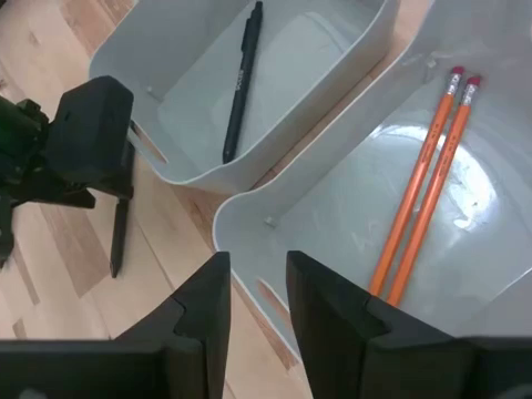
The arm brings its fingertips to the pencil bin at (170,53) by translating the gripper 5.6cm left, 6.6cm up and 22.9cm forward.
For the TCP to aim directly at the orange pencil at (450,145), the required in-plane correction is 13.1cm right and 1.0cm up.
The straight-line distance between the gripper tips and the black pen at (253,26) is 25.3cm.
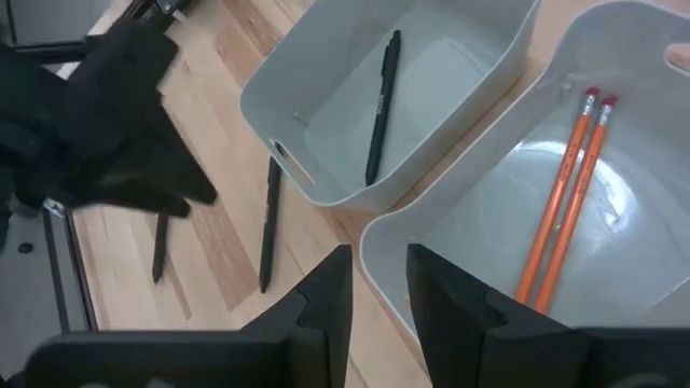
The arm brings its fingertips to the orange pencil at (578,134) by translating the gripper 14.3cm right, 1.3cm up and 13.4cm forward.
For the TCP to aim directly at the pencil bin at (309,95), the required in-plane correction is 4.4cm left and 3.0cm up.
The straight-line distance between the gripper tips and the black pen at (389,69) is 23.9cm.
